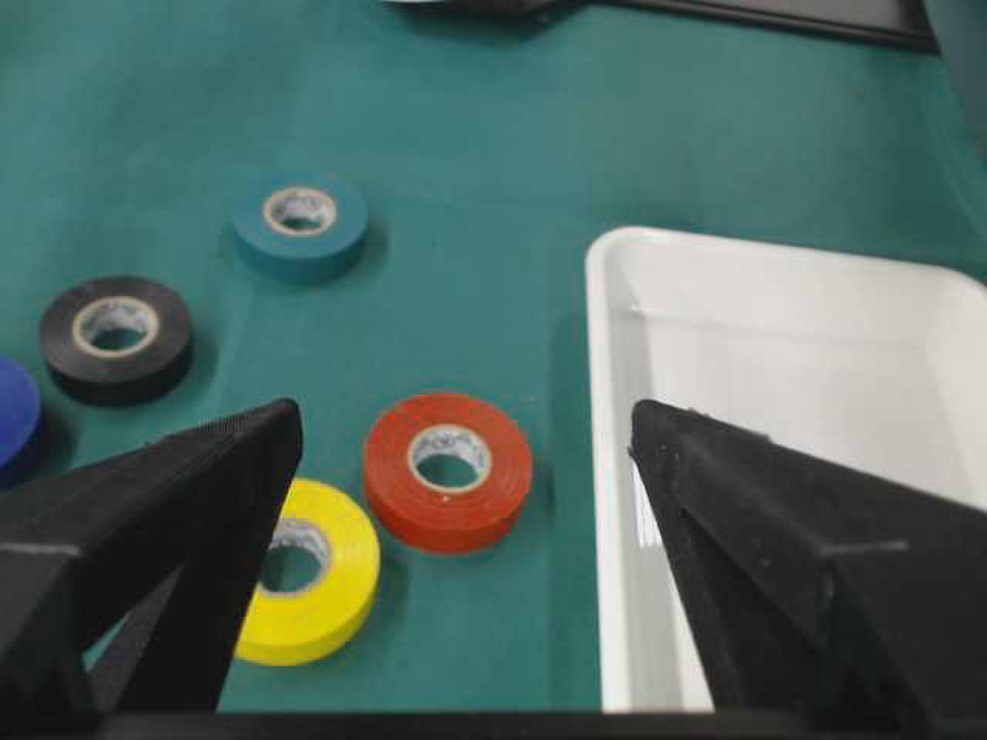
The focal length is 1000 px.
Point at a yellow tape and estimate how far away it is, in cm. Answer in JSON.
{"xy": [293, 628], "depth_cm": 36.5}
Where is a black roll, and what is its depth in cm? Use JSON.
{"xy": [94, 370], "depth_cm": 42.9}
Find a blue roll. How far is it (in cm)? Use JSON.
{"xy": [299, 224], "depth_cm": 52.1}
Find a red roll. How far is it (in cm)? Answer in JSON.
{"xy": [434, 517], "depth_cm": 40.5}
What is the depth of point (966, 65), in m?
0.68
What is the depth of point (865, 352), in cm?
52.5
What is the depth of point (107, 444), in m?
0.42
